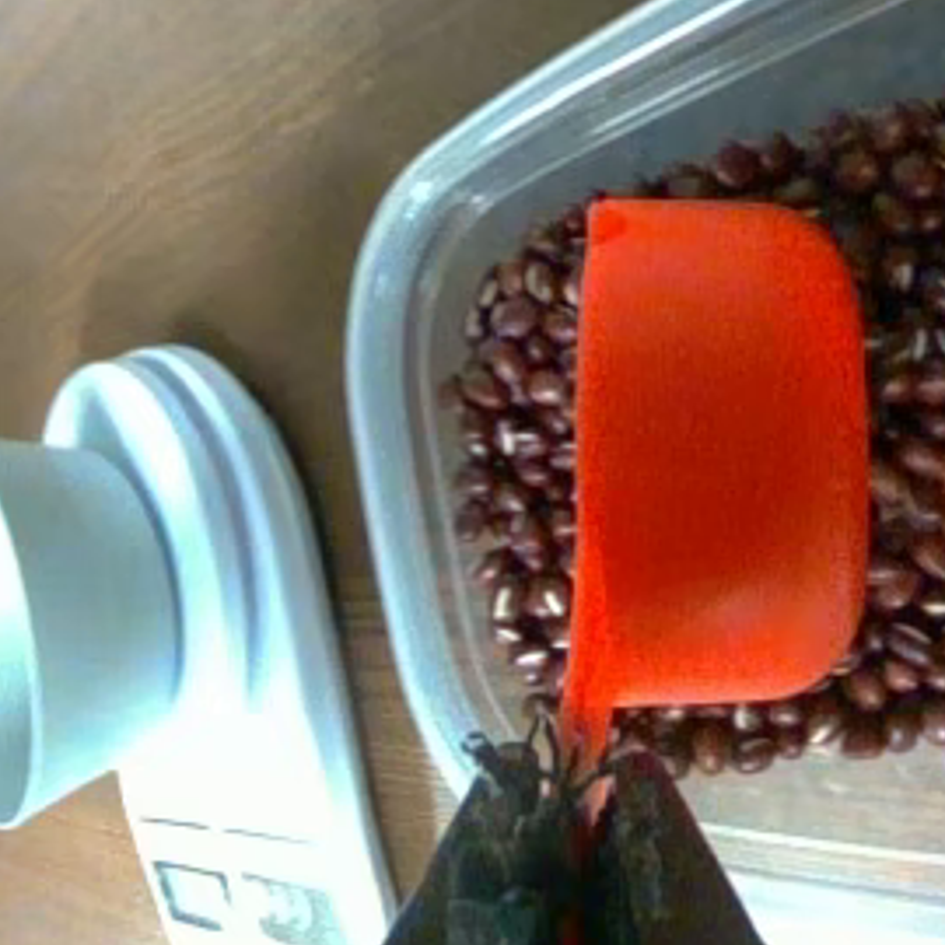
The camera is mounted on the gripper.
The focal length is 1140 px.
Hey, how wide's the scoop at (719, 341)? Round it. Answer in a sentence.
A grasp on the scoop at (719, 341) requires a jaw opening of about 0.03m.
how long the scoop at (719, 341) in real life
Round it. Answer in a sentence.
From one end to the other, the scoop at (719, 341) is roughly 0.06m.
How far does the scoop at (719, 341) lie from the point of view of this shot? Round it. Answer in a sentence.
Relative to the camera, the scoop at (719, 341) sits at a depth of 0.12m.
